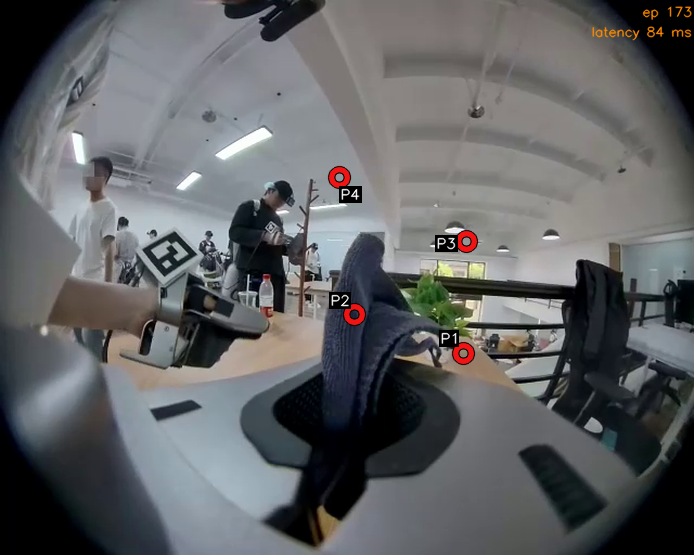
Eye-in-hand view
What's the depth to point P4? 3.95 meters
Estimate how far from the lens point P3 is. 5.48 meters
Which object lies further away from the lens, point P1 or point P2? Point P1
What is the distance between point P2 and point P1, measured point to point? 0.61 meters
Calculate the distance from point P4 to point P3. 5.14 meters
